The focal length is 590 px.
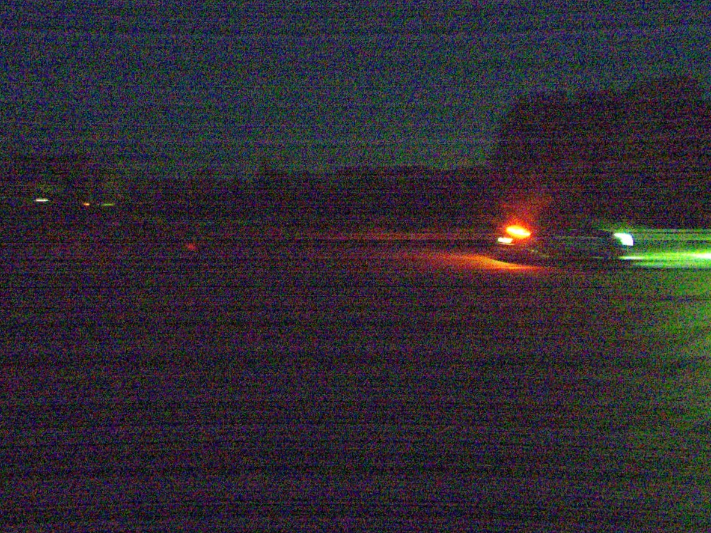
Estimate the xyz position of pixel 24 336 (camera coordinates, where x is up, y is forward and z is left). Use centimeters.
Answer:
(-90, 760, 442)

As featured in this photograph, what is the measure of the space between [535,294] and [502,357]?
768 centimetres

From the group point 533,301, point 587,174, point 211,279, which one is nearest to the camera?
point 533,301

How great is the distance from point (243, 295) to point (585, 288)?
8465mm

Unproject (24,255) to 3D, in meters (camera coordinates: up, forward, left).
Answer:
(0.39, 21.35, 12.44)

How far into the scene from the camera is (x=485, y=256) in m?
22.4

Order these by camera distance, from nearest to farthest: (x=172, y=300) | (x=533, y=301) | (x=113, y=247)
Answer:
(x=172, y=300) < (x=533, y=301) < (x=113, y=247)

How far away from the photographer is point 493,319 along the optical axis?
10014 millimetres

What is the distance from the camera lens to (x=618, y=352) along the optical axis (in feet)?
24.2

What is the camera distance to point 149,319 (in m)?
9.06

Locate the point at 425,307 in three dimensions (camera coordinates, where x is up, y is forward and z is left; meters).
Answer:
(-0.74, 11.22, -1.28)

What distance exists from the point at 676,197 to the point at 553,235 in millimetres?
37470

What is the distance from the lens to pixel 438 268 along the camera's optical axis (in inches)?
736

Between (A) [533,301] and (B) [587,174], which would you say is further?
(B) [587,174]

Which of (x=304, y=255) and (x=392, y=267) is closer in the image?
(x=392, y=267)

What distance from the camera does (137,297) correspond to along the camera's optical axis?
12.2m

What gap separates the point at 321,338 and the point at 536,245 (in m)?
14.9

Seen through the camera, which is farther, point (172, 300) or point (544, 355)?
point (172, 300)

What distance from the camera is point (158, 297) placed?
12.6 m

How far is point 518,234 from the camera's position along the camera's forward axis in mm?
20919

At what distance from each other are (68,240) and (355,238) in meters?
12.7

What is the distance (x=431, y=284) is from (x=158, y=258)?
11.0 m

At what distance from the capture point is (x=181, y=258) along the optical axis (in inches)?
815
